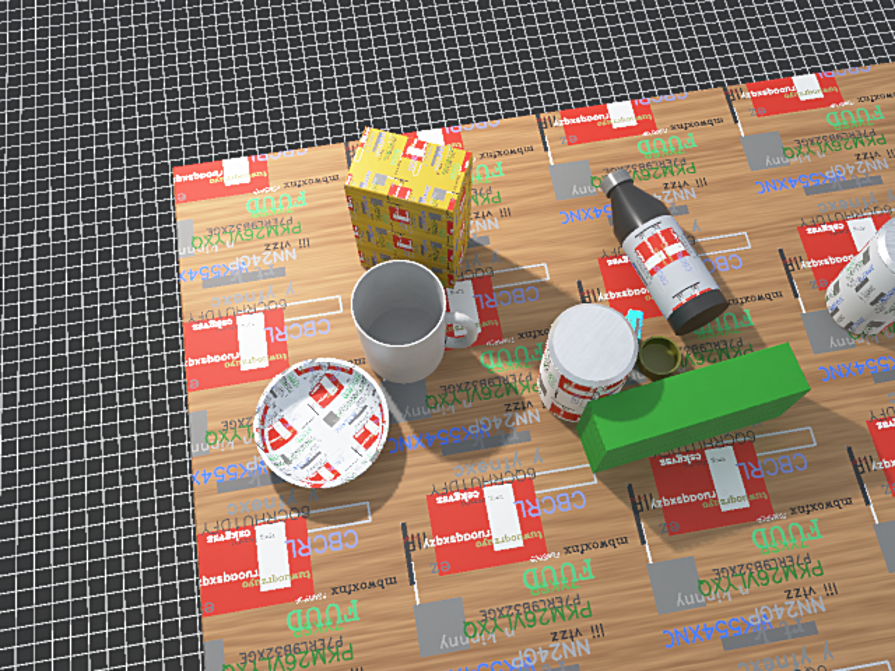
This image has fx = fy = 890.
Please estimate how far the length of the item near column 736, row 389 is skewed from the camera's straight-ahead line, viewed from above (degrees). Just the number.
74
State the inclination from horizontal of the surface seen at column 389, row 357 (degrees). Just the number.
89
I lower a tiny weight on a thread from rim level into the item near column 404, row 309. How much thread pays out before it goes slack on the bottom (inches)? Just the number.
3.7
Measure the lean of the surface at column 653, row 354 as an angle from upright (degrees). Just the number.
90
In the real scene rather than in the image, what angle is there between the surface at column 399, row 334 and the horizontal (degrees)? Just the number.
0
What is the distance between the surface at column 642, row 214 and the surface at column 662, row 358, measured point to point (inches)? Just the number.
5.4
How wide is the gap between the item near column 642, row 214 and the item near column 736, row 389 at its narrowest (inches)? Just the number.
2.1
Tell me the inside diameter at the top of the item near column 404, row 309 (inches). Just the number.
3.1
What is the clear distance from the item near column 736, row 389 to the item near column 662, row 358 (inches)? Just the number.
0.8
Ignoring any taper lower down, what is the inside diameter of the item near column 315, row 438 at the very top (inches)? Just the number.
4.4
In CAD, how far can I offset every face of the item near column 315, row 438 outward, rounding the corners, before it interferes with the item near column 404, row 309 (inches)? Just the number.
0.4
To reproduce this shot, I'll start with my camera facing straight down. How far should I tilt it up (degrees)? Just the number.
22
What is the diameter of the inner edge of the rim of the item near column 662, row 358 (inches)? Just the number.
1.4
